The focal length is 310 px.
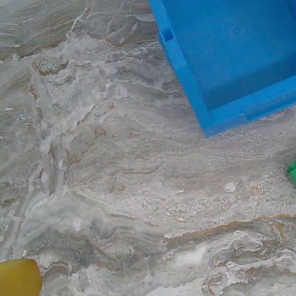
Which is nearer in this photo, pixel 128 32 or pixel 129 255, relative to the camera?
pixel 129 255

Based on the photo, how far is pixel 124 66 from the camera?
39.3 centimetres

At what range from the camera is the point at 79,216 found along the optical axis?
0.365m

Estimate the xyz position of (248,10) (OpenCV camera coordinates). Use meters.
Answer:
(0.116, -0.159, 0.352)

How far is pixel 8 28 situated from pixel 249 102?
0.368 meters

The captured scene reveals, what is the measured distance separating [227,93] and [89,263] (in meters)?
0.240

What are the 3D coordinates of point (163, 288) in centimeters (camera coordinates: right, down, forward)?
(1.5, 14.4, 31.5)

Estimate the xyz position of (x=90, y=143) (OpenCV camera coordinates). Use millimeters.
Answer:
(-67, -5, 383)

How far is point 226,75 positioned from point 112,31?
162mm

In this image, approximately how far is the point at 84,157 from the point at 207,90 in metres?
0.163

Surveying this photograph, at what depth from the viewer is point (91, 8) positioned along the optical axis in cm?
43.1

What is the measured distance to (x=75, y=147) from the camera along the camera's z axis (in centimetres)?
38.8

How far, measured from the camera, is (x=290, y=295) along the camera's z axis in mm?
274

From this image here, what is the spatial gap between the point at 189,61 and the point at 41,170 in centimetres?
22.1

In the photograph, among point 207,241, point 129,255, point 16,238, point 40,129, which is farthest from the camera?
point 40,129

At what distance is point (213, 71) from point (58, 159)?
0.691ft

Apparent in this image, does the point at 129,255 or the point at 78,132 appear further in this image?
the point at 78,132

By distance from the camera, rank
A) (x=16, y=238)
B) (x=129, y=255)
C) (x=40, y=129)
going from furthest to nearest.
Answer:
1. (x=40, y=129)
2. (x=16, y=238)
3. (x=129, y=255)

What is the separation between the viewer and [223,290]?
0.295 m

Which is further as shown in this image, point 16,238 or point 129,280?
point 16,238

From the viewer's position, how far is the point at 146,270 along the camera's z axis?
32.5 centimetres

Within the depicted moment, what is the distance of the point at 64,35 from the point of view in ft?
1.424

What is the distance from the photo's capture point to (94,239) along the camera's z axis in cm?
35.3
